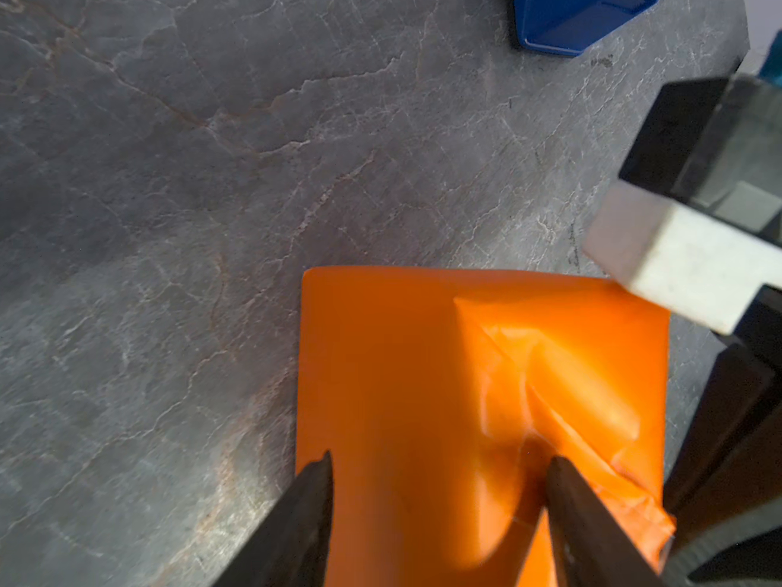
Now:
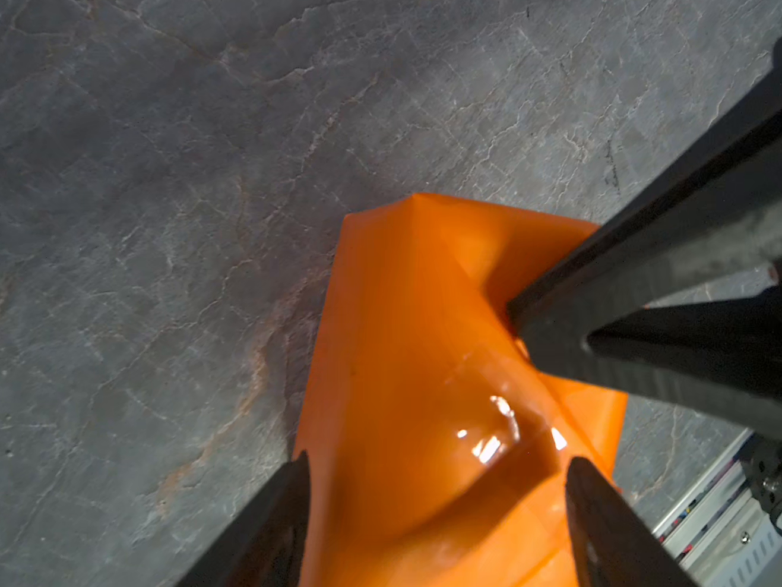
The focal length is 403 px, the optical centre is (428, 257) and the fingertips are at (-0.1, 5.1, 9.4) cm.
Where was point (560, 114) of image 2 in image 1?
[534, 198]
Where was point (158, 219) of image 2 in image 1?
[115, 307]
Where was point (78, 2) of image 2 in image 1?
[34, 45]
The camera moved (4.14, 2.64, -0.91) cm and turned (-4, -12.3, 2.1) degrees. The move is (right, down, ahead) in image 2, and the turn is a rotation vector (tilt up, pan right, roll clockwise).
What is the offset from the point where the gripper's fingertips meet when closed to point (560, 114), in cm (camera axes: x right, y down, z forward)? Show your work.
Match in image 1: (534, 198)
Lens distortion: small
With the camera's turn undone = (534, 198) rotated by (4, 12.3, -2.1) degrees = (633, 156)
Disparity in x = 633 - 560 = 73 px
Pixels from centre = 633 - 428 = 205 px
Depth = (focal length · move right - pixels from centre · move ahead) / disparity = (403 · 4.14 - 205 · (-0.91)) / 73 = (1668.42 - (-186.55)) / 73 = 1854.97 / 73 = 25.4 cm
Right of the camera ≈ 8.3 cm
Down from the camera ≈ -8.5 cm
From the fingertips = (right, down, depth) - fingertips = (8.3, -8.5, 25.4) - (-0.1, 5.1, 9.4) = (8.4, -13.6, 16.0) cm
Between the fingers? no
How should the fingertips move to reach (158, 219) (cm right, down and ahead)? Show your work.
Match in image 1: (115, 307)
Lens distortion: small
With the camera's turn undone = (115, 307) rotated by (4, 12.3, -2.1) degrees = (238, 283)
Disparity in x = 238 - 158 = 80 px
Pixels from centre = 238 - 428 = -190 px
Depth = (focal length · move right - pixels from centre · move ahead) / disparity = (403 · 4.14 - (-190) · (-0.91)) / 80 = (1668.42 - 172.9) / 80 = 1495.52 / 80 = 18.7 cm
Right of the camera ≈ -12.6 cm
Down from the camera ≈ -1.6 cm
From the fingertips = (right, down, depth) - fingertips = (-12.6, -1.6, 18.7) - (-0.1, 5.1, 9.4) = (-12.5, -6.7, 9.3) cm
Between the fingers? no
